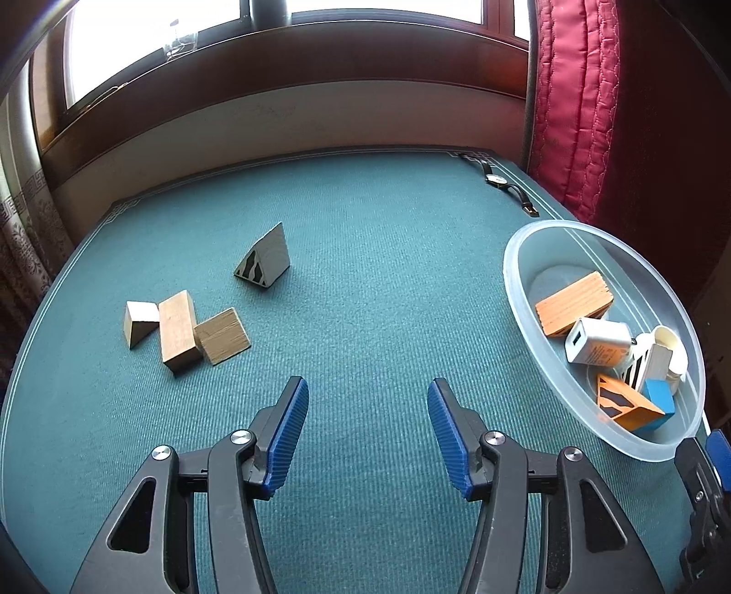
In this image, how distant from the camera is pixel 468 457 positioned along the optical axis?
70 mm

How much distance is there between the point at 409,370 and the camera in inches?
6.26

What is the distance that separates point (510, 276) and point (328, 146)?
39.4cm

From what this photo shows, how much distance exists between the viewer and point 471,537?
9.5cm

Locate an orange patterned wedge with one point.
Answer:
(626,405)

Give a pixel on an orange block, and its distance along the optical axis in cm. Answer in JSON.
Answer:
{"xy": [574, 303], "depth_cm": 15.9}

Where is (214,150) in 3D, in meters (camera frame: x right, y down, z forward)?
(-0.261, -0.275, 0.379)

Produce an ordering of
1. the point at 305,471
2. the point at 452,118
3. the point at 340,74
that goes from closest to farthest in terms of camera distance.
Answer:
the point at 305,471, the point at 340,74, the point at 452,118

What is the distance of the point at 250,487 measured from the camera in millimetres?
62

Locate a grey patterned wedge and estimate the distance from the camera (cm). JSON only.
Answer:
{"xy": [265, 258], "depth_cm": 18.9}

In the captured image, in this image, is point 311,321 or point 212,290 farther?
point 212,290

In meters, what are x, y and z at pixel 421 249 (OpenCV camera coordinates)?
(0.048, -0.050, 0.232)

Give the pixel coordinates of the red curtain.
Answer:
(576, 105)

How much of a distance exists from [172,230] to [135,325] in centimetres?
16.5

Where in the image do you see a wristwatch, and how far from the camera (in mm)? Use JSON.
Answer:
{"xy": [496, 179], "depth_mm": 325}

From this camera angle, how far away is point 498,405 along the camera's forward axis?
141 millimetres

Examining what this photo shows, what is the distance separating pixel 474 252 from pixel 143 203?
0.508 m

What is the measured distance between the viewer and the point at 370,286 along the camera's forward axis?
203 mm

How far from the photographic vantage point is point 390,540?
97 mm

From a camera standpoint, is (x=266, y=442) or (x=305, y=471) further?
(x=305, y=471)

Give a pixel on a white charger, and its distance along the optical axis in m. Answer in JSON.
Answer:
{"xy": [596, 341], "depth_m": 0.131}

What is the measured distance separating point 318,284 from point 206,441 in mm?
133

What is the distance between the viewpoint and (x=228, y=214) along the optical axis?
0.936 ft
